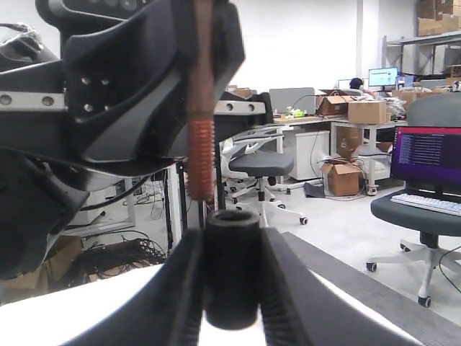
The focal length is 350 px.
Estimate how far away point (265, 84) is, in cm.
489.1
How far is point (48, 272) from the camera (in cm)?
180.7
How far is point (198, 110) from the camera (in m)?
0.113
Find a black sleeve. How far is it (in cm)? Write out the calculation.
Position in the image: (231, 277)
Edges: (233, 210), (233, 329)
Span in pixels = 329 − 210 = 119 px
Physical span ≈ 3.4 cm
Distance from the camera = focal length × physical span / span in pixels = 350 × 3.4 / 119 = 10.0 cm
